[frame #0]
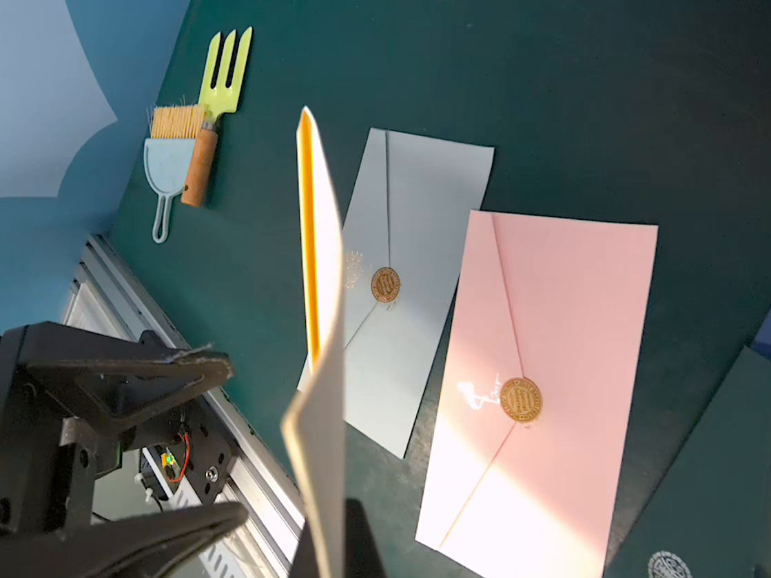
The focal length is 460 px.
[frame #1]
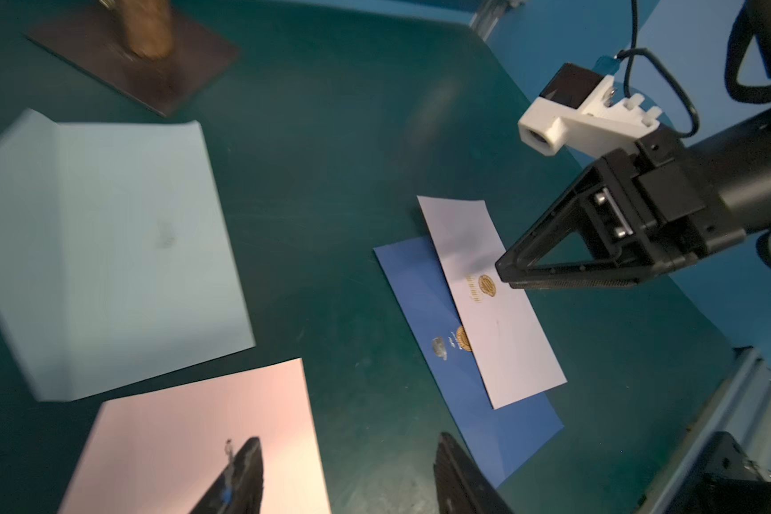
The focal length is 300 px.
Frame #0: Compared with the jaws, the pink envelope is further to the right in the image.
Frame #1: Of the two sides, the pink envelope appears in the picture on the left.
